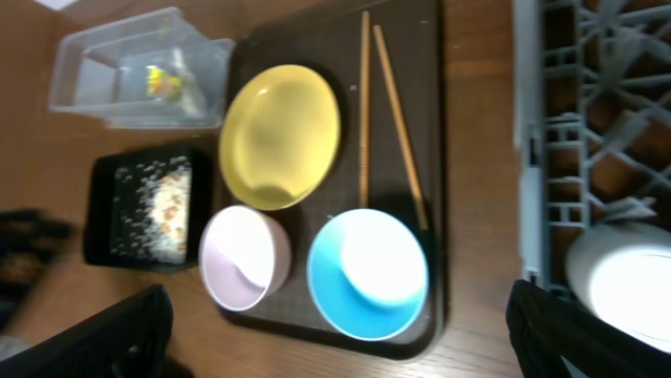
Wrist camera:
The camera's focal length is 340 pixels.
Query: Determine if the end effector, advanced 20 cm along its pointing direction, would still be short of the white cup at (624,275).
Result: Nope
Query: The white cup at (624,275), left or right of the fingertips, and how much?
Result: Looks like 6.7 in right.
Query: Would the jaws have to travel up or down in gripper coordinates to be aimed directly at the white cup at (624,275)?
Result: You'd move down.
